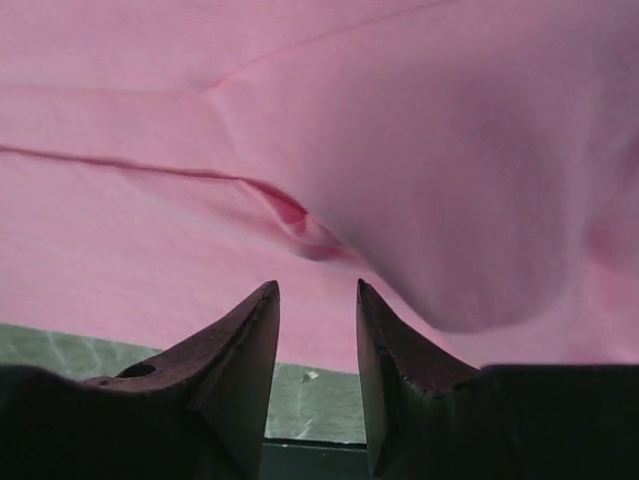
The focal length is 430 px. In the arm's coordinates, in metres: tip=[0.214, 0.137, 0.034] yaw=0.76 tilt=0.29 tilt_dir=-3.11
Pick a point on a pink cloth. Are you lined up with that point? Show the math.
Pink cloth: at (189, 142)
Where the gripper would land: (331, 251)
Offset right in the picture ≈ -0.052 m
Offset up in the picture ≈ 0.040 m
Picture right, in the arm's axes = (cos(yaw), sin(yaw)) = (cos(0.76), sin(0.76)) = (0.725, 0.689)
Picture up, in the arm's axes = (-sin(yaw), cos(yaw)) = (-0.689, 0.725)
Move = offset right × picture right + offset up × picture up = -0.052 × (0.725, 0.689) + 0.040 × (-0.689, 0.725) = (-0.065, -0.007) m
New position = tip + move = (0.214, 0.137) + (-0.065, -0.007) = (0.149, 0.130) m
Distance to move = √((-0.065)² + (-0.007)²) = 0.065 m
Lined up (within 0.02 m)? 0.065 ≥ 0.02, so no
